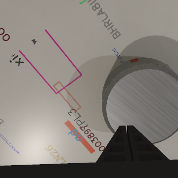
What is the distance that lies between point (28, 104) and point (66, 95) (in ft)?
0.14

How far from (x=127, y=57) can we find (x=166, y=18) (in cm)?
5.4

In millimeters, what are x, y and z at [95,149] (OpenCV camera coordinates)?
(7, 70, 309)

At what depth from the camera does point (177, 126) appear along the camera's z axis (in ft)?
0.84

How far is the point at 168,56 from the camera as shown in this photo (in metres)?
0.27

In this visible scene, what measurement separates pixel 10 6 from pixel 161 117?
0.590 feet

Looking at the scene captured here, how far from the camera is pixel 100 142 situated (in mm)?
306

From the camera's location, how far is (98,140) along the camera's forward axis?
30.5cm

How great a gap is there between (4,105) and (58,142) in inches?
2.84

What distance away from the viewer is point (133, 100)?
25.1 cm

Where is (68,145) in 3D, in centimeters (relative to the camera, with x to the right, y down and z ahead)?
(-2.3, 6.5, 30.9)

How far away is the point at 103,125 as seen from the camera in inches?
11.78

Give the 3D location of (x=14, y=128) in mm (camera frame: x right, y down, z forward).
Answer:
(-82, 44, 304)

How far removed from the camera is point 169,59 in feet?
0.89

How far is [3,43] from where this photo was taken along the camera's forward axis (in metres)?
0.27

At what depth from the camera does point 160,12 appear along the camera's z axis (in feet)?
0.84
